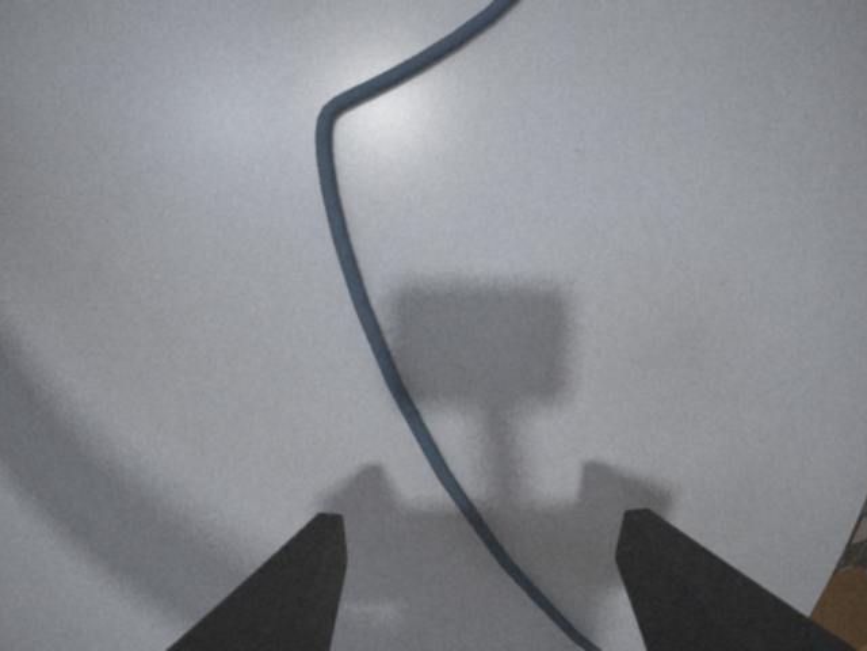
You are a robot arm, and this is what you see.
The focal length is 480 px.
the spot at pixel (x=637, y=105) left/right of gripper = right
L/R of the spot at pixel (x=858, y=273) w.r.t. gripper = right
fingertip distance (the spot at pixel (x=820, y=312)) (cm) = 16.1
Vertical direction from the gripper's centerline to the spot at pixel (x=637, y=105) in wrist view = up
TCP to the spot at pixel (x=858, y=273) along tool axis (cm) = 5.8
